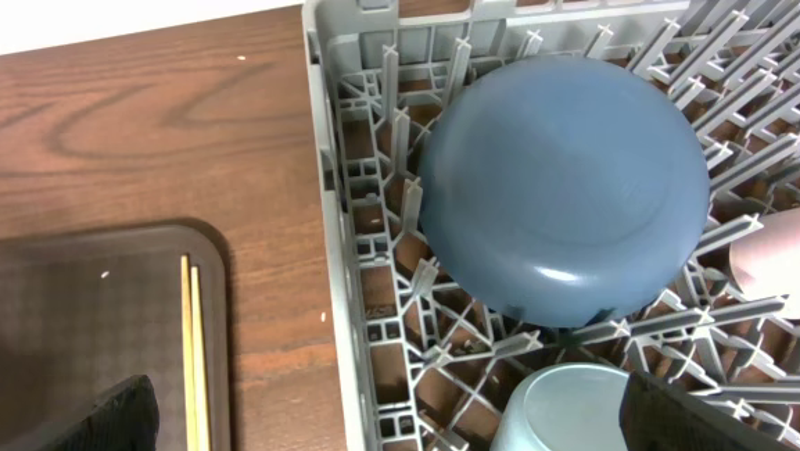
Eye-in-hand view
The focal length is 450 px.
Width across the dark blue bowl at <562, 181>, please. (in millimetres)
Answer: 181 millimetres
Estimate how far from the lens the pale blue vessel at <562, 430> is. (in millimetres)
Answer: 236 millimetres
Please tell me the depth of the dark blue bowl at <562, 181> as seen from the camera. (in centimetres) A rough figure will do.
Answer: 28 centimetres
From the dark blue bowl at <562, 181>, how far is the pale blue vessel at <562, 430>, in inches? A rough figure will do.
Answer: 6 inches
